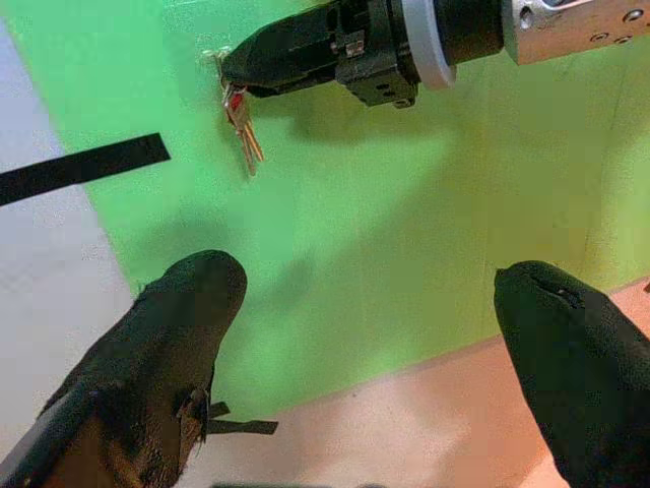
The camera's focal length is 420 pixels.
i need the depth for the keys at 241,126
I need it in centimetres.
roughly 24.7 centimetres

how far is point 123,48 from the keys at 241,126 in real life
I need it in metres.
roughly 0.072 metres

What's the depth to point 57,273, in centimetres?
roughly 25.8 centimetres

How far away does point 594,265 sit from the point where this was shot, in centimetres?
roughly 42.1 centimetres

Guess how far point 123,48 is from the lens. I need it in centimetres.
roughly 21.7 centimetres

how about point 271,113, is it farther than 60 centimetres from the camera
no

